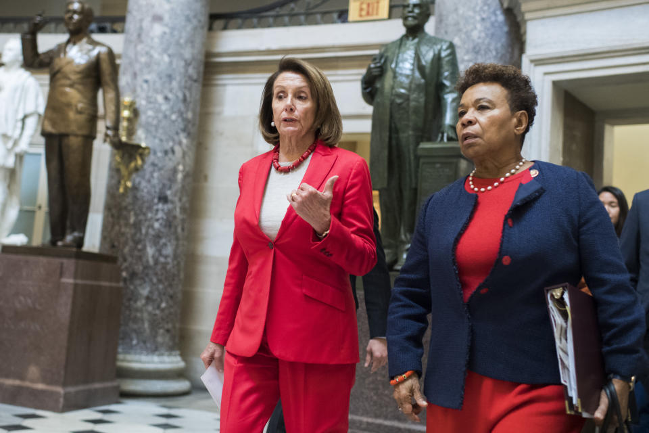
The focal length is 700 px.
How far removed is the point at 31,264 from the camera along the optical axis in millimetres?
5809

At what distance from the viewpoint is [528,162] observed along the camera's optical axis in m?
1.94

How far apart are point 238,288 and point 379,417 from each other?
1.99 m

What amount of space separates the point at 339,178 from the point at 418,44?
122 inches

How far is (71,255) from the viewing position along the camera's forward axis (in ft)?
18.9

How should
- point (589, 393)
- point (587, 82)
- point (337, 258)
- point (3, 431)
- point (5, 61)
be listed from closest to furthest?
1. point (589, 393)
2. point (337, 258)
3. point (3, 431)
4. point (587, 82)
5. point (5, 61)

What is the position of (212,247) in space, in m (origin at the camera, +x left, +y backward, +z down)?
(1.28, -7.97, 0.36)

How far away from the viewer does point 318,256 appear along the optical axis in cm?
204

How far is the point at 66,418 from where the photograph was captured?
5.31 m

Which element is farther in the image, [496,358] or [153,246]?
[153,246]

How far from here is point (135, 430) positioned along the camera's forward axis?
5.12m

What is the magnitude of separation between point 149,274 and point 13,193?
1.59m

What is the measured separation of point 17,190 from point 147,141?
4.53 ft

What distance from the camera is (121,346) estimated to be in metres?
7.05

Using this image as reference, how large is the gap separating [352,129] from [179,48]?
2026 mm

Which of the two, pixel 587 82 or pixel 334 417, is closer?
pixel 334 417

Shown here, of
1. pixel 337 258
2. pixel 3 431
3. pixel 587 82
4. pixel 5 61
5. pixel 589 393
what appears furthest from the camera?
pixel 5 61

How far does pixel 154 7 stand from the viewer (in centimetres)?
730

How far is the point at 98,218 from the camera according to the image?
8.14m

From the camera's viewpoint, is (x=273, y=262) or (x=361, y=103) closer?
(x=273, y=262)

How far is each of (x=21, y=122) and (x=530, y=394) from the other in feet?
20.9

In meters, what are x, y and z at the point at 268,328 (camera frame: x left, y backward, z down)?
(0.16, -2.04, 0.33)

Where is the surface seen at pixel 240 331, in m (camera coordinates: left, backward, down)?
(0.25, -2.10, 0.35)
